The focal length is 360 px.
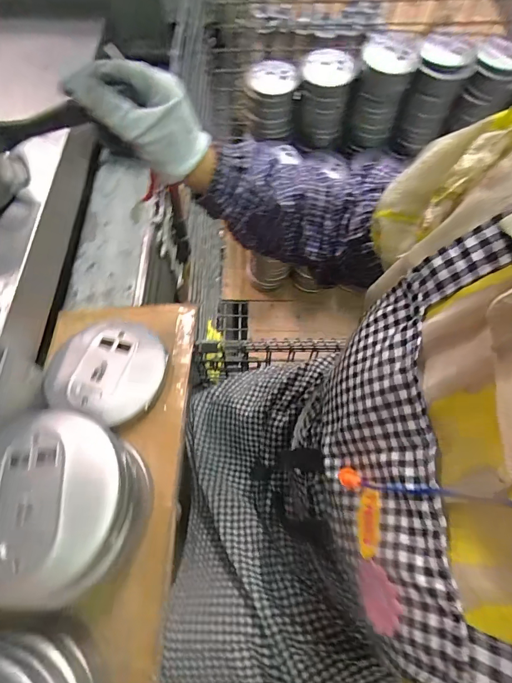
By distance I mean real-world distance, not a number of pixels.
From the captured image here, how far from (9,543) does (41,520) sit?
0.024 metres

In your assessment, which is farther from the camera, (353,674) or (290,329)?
(290,329)

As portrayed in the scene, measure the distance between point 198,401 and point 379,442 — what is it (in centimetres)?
46.8

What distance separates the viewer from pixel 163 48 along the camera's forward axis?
75.6 cm

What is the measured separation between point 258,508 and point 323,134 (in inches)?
38.17

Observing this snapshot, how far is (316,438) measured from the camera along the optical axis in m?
0.433

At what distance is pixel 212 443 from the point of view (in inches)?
25.59

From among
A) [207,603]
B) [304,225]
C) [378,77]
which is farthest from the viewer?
[378,77]

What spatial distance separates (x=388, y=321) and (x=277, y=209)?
167 millimetres

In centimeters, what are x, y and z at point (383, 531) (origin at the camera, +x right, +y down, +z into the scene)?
(8.4, 12.6, 24.4)

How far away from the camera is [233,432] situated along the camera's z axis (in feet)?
2.094

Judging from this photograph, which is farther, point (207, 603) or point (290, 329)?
point (290, 329)

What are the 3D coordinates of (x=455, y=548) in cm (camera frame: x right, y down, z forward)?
(10.8, 11.2, 20.1)

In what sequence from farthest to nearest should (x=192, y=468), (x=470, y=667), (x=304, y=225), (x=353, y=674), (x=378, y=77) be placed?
(x=378, y=77) > (x=192, y=468) > (x=353, y=674) > (x=304, y=225) > (x=470, y=667)

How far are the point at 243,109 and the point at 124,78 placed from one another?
0.835 meters

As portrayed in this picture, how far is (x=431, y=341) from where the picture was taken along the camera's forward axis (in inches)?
9.10

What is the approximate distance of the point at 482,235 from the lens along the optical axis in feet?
0.704

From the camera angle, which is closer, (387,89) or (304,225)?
(304,225)

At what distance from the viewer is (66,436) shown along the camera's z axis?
0.973 ft

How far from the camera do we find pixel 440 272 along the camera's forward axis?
0.232m

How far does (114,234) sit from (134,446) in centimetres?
35.1

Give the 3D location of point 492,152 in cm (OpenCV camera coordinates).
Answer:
(14.2, -11.3, 22.1)

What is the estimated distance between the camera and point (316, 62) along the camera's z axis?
90.5 centimetres
